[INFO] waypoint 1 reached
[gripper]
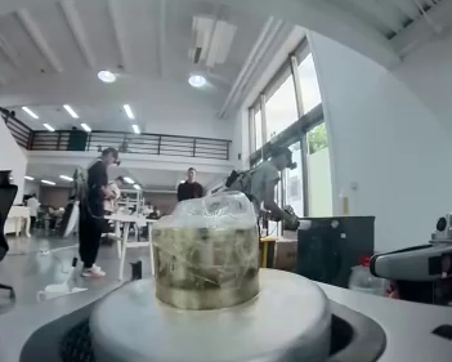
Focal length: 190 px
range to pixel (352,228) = 1.5 m
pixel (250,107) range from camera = 6.5 m
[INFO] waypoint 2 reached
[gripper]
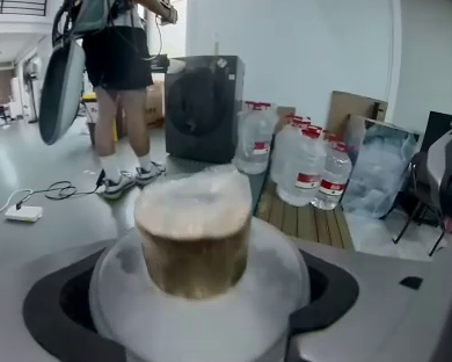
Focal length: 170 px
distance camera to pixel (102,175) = 0.9 m
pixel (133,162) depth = 1.3 m
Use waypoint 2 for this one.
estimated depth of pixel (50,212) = 0.7 m
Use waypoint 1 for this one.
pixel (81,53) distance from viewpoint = 5.0 m
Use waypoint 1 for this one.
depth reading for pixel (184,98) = 6.9 m
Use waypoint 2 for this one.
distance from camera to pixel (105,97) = 0.7 m
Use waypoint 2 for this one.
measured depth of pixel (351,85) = 1.4 m
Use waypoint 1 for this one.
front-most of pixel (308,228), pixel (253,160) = Pixel (308,228)
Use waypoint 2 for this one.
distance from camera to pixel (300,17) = 1.3 m
